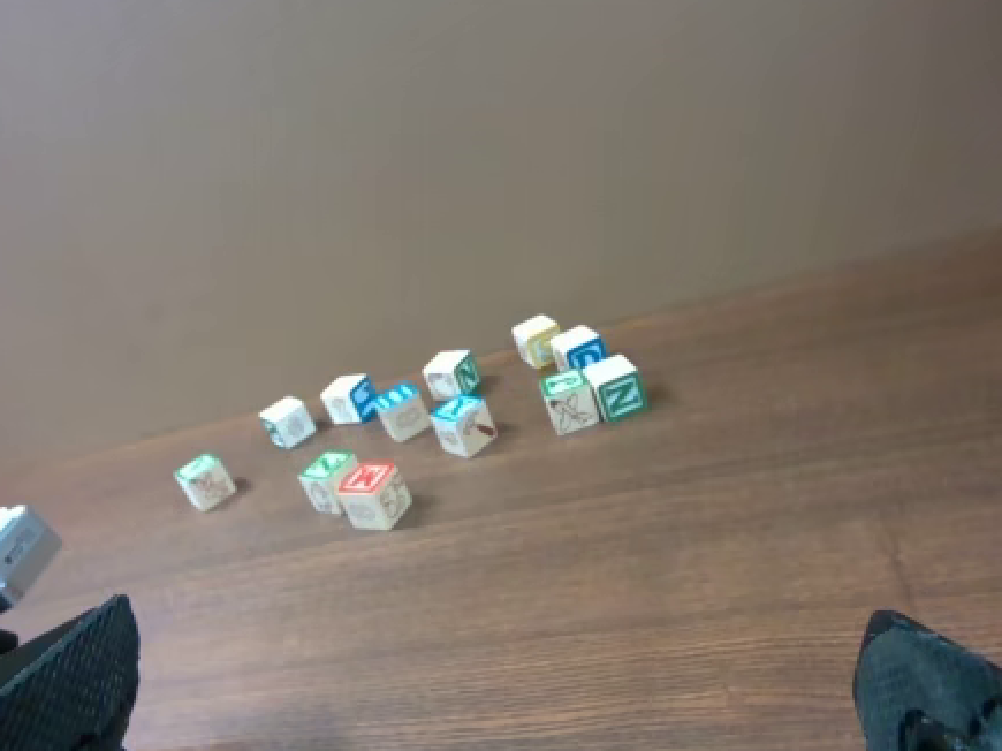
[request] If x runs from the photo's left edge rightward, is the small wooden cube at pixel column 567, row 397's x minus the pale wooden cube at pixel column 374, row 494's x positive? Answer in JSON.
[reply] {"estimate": "yes"}
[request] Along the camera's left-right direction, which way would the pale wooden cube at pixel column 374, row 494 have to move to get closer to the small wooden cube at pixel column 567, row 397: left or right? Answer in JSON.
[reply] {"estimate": "right"}
